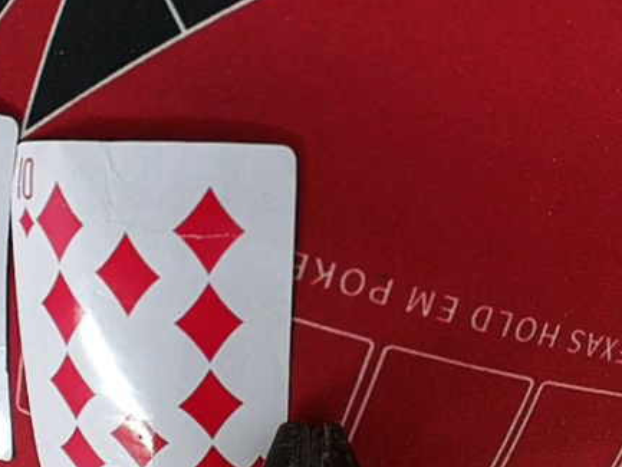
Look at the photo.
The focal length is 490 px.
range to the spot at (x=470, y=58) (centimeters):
8.7
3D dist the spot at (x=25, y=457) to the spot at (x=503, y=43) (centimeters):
14.4
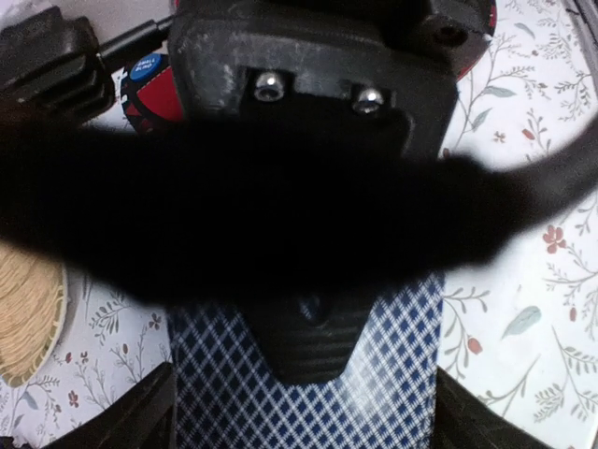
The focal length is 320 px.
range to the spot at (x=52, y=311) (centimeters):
23.5
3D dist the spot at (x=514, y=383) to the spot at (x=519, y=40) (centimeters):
28.4
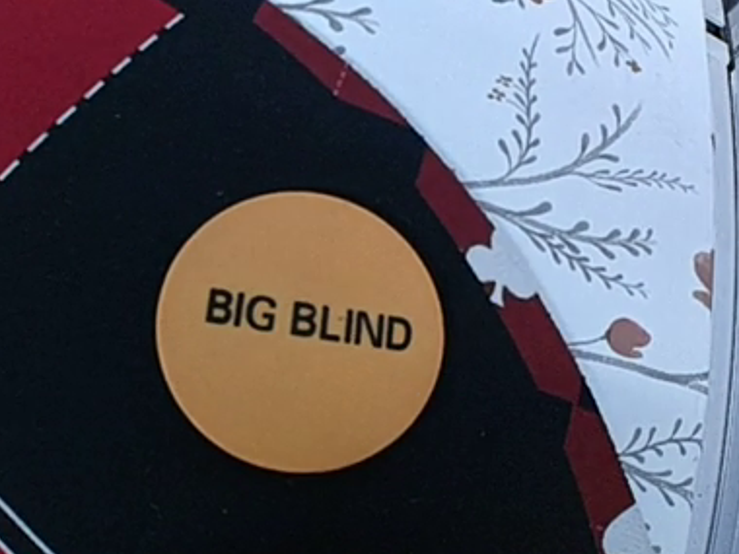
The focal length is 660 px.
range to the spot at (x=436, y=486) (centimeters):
10.9
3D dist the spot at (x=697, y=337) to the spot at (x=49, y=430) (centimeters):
13.2
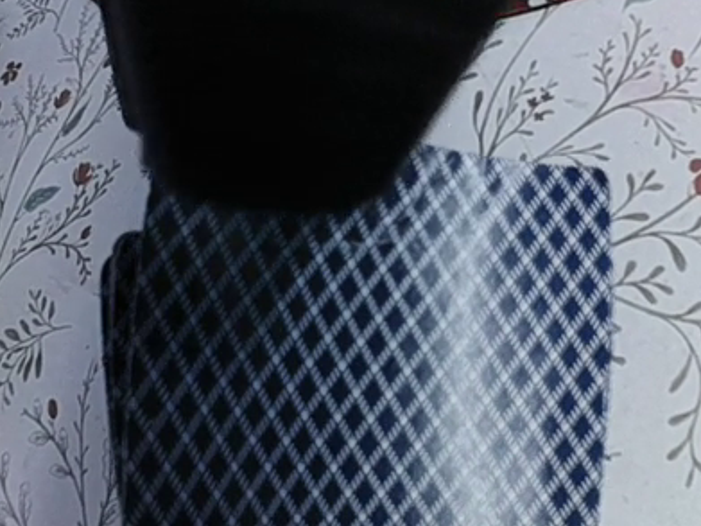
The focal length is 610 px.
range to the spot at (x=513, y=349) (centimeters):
7.3
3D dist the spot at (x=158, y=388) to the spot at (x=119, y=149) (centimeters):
21.6
